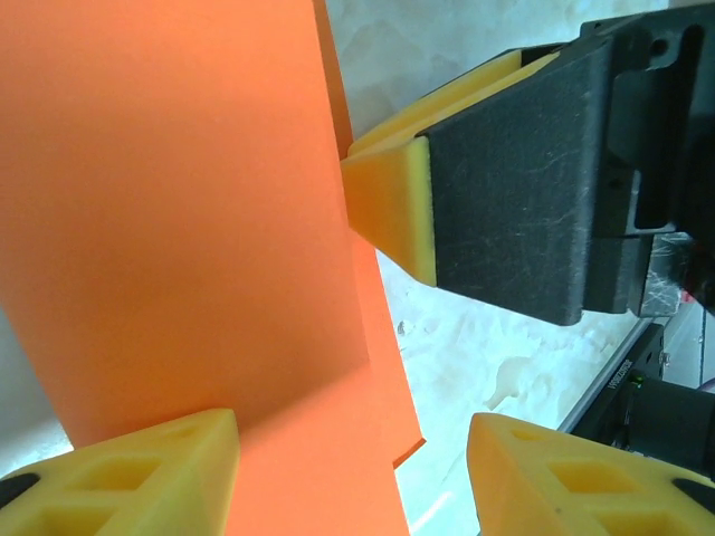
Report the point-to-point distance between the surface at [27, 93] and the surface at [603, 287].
Straight line: 11 cm.

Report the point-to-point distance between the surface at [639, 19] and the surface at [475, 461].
Straight line: 9 cm.

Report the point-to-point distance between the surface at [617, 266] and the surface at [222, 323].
Straight line: 8 cm.

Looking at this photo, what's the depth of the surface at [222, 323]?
9 cm, roughly.

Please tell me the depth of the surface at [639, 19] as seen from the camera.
The depth is 8 cm.

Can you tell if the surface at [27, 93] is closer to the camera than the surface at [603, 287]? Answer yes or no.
Yes

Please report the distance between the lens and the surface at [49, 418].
10 cm from the camera.

